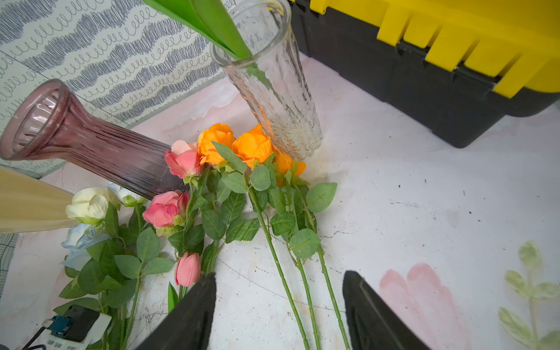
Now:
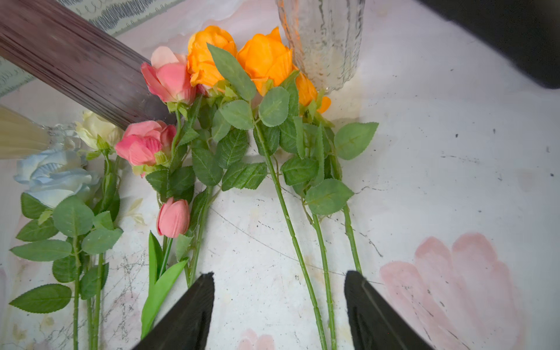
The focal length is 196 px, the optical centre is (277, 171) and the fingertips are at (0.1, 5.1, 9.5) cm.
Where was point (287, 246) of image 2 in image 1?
[280, 287]
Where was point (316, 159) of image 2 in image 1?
[293, 214]
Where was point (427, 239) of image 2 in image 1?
[387, 272]
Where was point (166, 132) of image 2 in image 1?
[182, 198]
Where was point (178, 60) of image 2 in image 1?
[191, 148]
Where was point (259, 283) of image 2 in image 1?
[258, 321]
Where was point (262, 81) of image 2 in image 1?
[250, 161]
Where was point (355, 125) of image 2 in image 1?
[322, 185]
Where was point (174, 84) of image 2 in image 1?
[188, 164]
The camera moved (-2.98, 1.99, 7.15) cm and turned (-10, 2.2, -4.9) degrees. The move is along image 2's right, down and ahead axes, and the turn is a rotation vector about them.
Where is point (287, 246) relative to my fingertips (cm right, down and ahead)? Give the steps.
Match in image 1: (280, 287)
Lens distortion: small
Corrected for the turn = (280, 287) rotated by (10, -2.2, 4.9) degrees = (265, 244)
Parallax in x = 265 − 287 = -22 px
Pixels from centre = 265 − 277 = -12 px
Depth = (focal length × move right − pixels from centre × move ahead) / parallax = (196 × (-2.98) − (-12) × 7.15) / (-22) = (-584.08 − (-85.8)) / (-22) = -498.28 / (-22) = 22.6 cm
Right of the camera ≈ 1.2 cm
Down from the camera ≈ 8.1 cm
Offset = (right, down, depth) − fingertips = (1.2, 8.1, 22.6) − (0.1, 5.1, 9.5) = (1.1, 3.0, 13.1) cm
Is that point where the fingertips would close? no
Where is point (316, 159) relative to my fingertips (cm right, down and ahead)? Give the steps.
Match in image 1: (293, 214)
Lens distortion: small
Corrected for the turn = (293, 214) rotated by (10, -2.2, 4.9) degrees = (283, 180)
Parallax in x = 283 − 316 = -33 px
Pixels from centre = 283 − 277 = 6 px
Depth = (focal length × move right − pixels from centre × move ahead) / parallax = (196 × (-2.98) − 6 × 7.15) / (-33) = (-584.08 − 42.9) / (-33) = -626.98 / (-33) = 19.0 cm
Right of the camera = (x − centre x) × depth / focal length = (316 − 277) × 19.0 / 196 = 3.8 cm
Down from the camera = (y − centre y) × depth / focal length = (159 − 171) × 19.0 / 196 = -1.2 cm
Offset = (right, down, depth) − fingertips = (3.8, -1.2, 19.0) − (0.1, 5.1, 9.5) = (3.7, -6.3, 9.5) cm
Is that point where the fingertips would close? no
